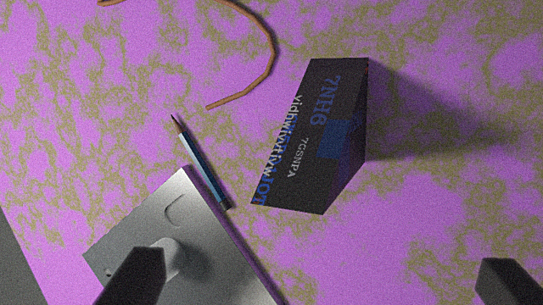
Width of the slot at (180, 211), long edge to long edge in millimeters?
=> approx. 25 mm
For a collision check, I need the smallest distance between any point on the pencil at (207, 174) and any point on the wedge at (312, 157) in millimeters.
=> approx. 95 mm
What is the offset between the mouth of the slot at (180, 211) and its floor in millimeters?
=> approx. 3 mm
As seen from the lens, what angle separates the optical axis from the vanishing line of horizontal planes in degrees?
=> approx. 61 degrees
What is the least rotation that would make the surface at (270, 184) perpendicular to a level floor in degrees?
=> approx. 37 degrees
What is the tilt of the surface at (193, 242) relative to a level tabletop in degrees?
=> approx. 0 degrees
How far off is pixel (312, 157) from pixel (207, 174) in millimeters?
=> approx. 152 mm
